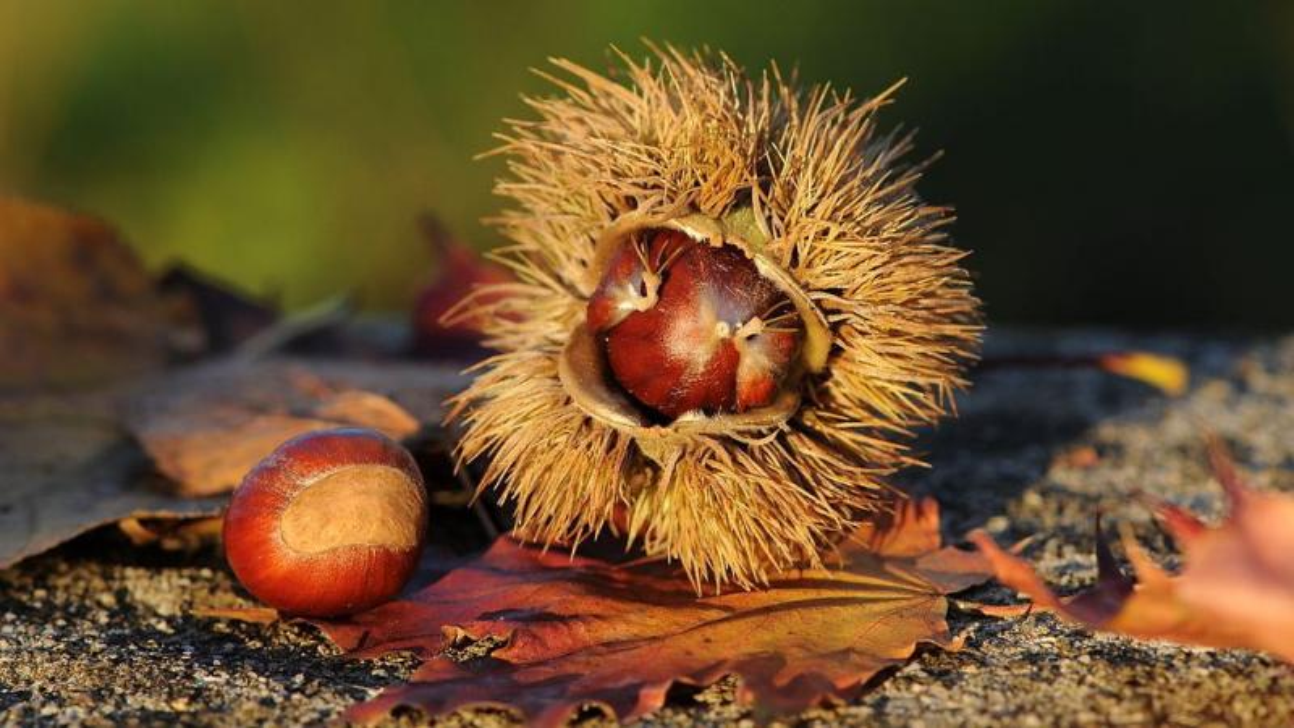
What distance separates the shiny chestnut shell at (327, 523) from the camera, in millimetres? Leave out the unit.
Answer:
292
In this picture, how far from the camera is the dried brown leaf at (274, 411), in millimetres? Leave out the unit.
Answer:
354
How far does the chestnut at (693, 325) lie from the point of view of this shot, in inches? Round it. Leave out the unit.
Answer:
12
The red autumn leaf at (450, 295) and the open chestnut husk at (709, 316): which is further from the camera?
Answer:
red autumn leaf
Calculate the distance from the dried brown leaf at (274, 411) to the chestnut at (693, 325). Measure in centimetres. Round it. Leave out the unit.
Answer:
9
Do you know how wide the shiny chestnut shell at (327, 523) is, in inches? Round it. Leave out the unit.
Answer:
1
